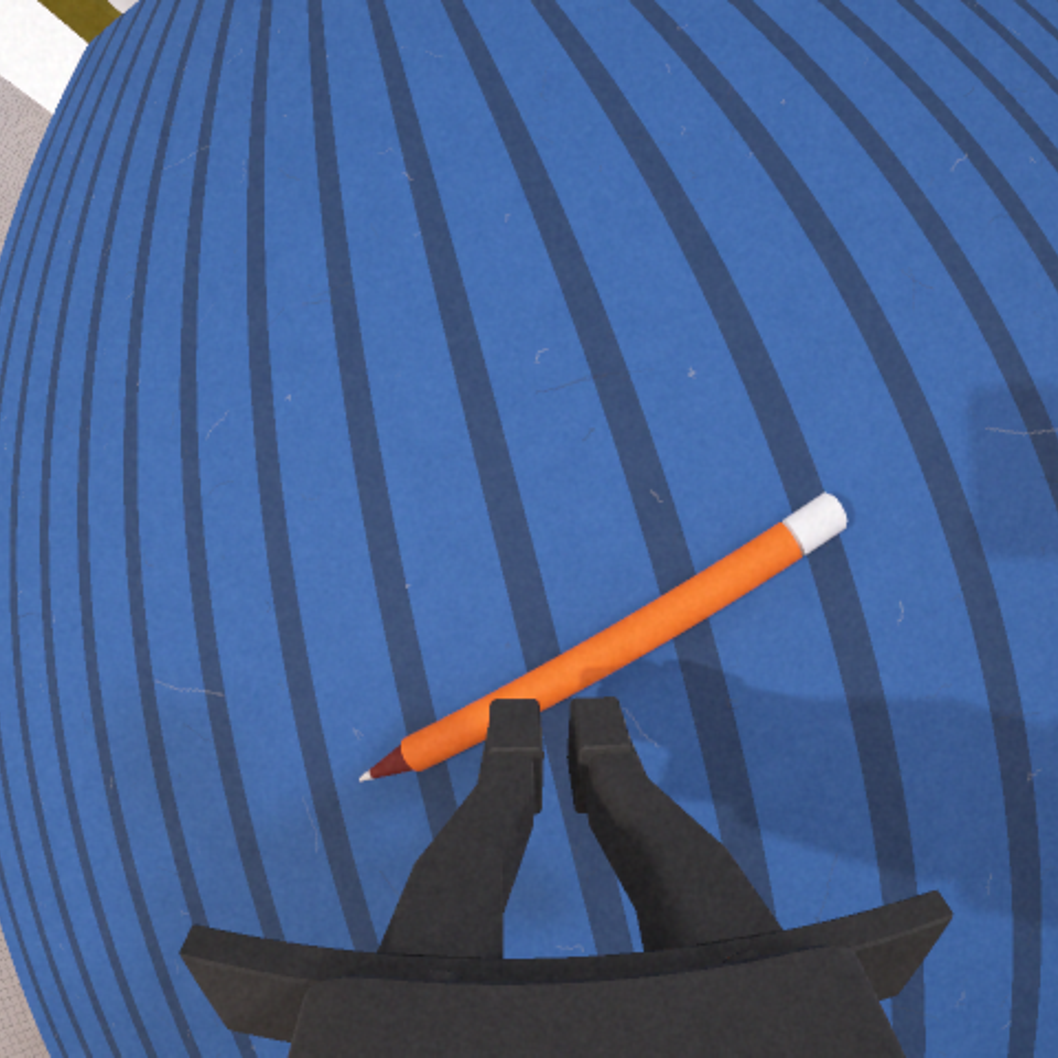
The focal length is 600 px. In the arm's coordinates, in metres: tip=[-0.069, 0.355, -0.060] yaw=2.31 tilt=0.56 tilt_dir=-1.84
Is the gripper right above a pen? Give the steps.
Pen: at (629, 635)
Where the gripper would land: (579, 714)
Error right in the image ~ 0.014 m
Error up in the image ~ 0.020 m
Image right, in the arm's axes = (cos(yaw), sin(yaw)) = (cos(2.31), sin(2.31)) = (-0.674, 0.739)
Image up, in the arm's axes = (-sin(yaw), cos(yaw)) = (-0.739, -0.674)
Move = error right * image right + error up * image up = 0.014 * (-0.674, 0.739) + 0.020 * (-0.739, -0.674) = (-0.024, -0.003) m
Goal = tip + move = (-0.069, 0.355) + (-0.024, -0.003) = (-0.093, 0.352) m
Length of the move = sqrt((-0.024)**2 + (-0.003)**2) = 0.024 m
Lined up (within 0.02 m)? 0.024 >= 0.02, so no
